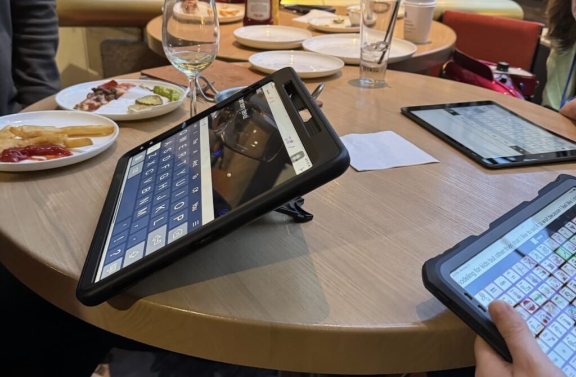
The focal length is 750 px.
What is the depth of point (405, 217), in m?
0.888
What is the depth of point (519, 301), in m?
0.758
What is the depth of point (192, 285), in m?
0.783
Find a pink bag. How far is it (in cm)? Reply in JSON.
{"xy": [491, 75], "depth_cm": 175.4}
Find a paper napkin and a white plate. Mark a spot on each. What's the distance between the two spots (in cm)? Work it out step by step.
Paper napkin: pixel (383, 150), depth ≈ 103.5 cm
White plate: pixel (121, 102), depth ≈ 113.9 cm
Offset in the image plane ≈ 39.0 cm
Depth offset = 113.9 - 103.5 = 10.4 cm
Straight-line distance = sqrt(offset in the image plane^2 + depth offset^2) = sqrt(39.0^2 + 10.4^2) = 40.4 cm
